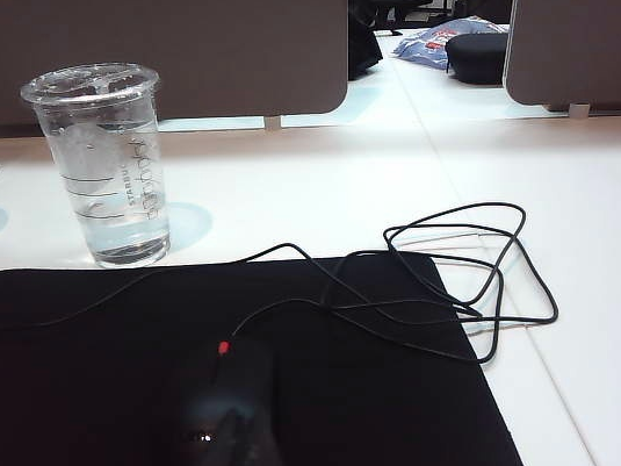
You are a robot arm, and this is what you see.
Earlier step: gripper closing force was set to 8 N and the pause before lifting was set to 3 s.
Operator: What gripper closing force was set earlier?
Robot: The gripper closing force was set to 8 N.
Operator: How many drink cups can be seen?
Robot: There is one drink cup.
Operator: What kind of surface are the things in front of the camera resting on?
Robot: A white desk with a black mat
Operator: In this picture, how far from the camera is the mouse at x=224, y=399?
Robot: 10.1 in
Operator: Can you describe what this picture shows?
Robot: A clear plastic Starbucks cup stands on a white desk beside a black mat, with a dark computer mouse and its long black cable lying across them and grey dividers behind.
